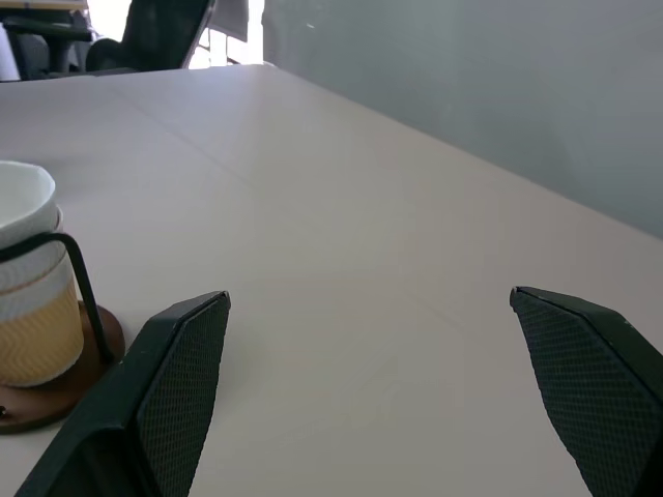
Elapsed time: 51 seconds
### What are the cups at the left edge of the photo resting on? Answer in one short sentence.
The cups are resting on a round brown base.

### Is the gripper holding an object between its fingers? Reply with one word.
No

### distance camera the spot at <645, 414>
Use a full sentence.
In camera coordinates, the spot at <645, 414> has a depth of 0.061 m.

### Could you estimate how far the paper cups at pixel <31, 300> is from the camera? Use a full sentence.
In this image, the depth of the paper cups at pixel <31, 300> is roughly 0.215 m.

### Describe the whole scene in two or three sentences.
A pale tabletop fills most of the view, with the two dark textured fingers of a gripper reaching in from the bottom corners. At the left, stacked white and tan cups sit in a holder with a brown base and a black wire. A dark chair and bright light are visible in the background at the top left, and a plain grey surface borders the table on the right.

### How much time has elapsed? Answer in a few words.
51 seconds

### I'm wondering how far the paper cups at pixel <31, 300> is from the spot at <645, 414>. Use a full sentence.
The Euclidean distance from the spot at <645, 414> to the paper cups at pixel <31, 300> measures 0.257 m.

